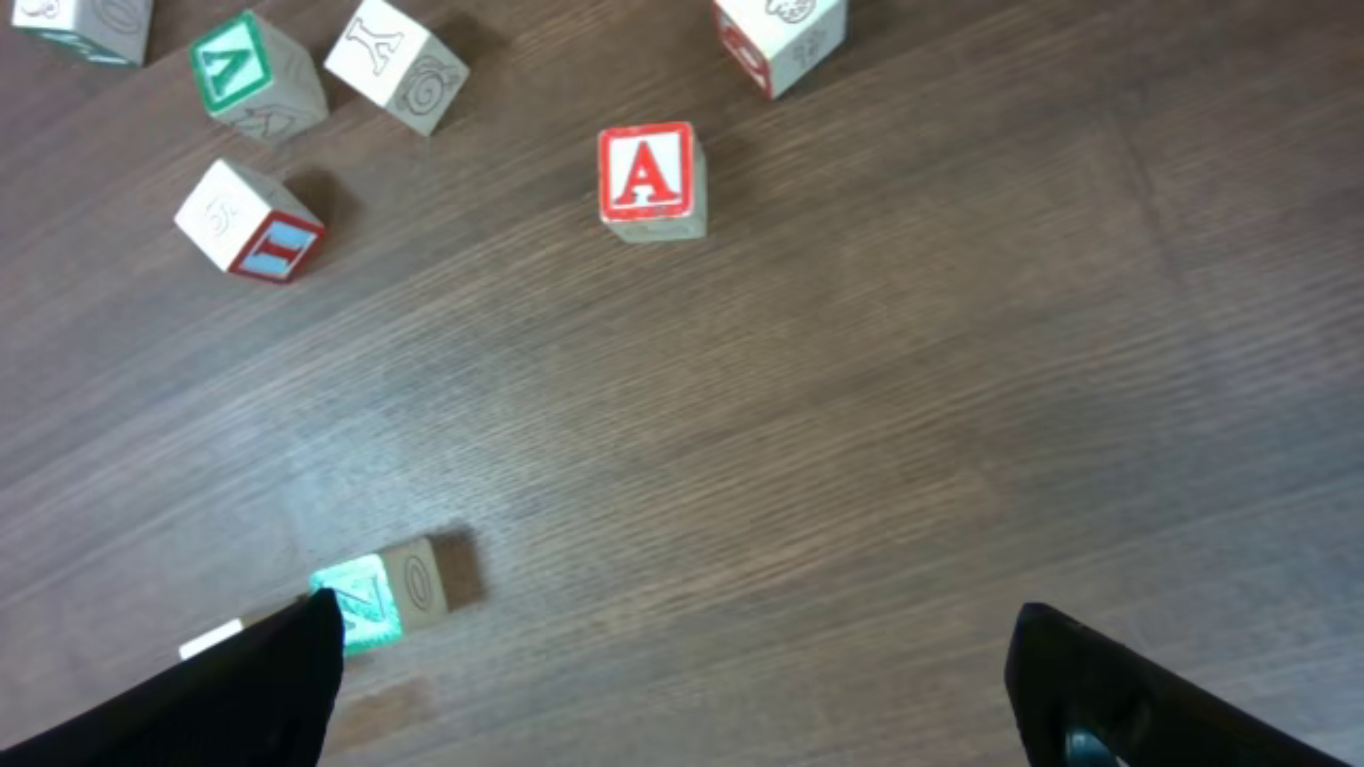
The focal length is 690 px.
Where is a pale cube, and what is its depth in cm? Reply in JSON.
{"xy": [651, 156], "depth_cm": 21.4}
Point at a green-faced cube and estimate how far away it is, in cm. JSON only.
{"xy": [258, 82], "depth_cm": 24.4}
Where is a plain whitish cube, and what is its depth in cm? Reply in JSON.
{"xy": [244, 220], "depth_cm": 24.3}
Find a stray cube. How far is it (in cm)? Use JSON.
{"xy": [778, 33], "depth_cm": 20.9}
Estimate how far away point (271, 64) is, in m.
0.245
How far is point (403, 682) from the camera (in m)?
0.258
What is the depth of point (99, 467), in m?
0.289
